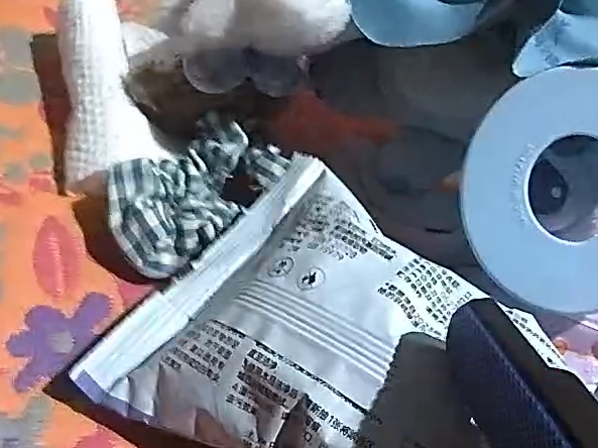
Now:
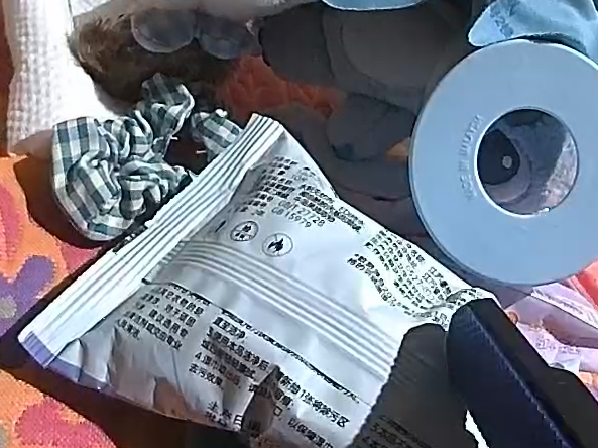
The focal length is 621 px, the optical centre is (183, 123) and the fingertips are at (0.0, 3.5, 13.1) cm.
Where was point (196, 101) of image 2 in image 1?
[250, 138]
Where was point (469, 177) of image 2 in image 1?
[520, 206]
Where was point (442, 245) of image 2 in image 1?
[492, 275]
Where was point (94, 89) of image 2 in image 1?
[149, 128]
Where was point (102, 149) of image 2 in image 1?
[157, 189]
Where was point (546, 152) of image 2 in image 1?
[594, 179]
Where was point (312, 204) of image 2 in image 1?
[345, 237]
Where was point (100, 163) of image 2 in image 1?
[155, 203]
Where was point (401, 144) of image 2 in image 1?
[452, 176]
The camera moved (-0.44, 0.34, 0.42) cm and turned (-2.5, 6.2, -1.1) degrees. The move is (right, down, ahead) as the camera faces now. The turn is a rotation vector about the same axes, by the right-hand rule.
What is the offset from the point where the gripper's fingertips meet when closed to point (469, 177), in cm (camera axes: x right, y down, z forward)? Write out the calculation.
Same point in image 1: (520, 206)
Lens distortion: too large to triangulate
Depth ≈ 14.8 cm
Right of the camera ≈ 7.4 cm
Down from the camera ≈ 1.4 cm
From the fingertips = (right, down, depth) − fingertips = (7.4, 1.4, 14.8) − (0.0, 3.5, 13.1) = (7.4, -2.1, 1.7) cm
Would the fingertips close on that exact spot? no
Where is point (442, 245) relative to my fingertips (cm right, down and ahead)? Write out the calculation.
Same point in image 1: (492, 275)
Lens distortion: too large to triangulate
Depth ≈ 14.9 cm
Right of the camera ≈ 6.7 cm
Down from the camera ≈ 3.2 cm
From the fingertips = (right, down, depth) − fingertips = (6.7, 3.2, 14.9) − (0.0, 3.5, 13.1) = (6.7, -0.3, 1.8) cm
Would the fingertips close on that exact spot? no
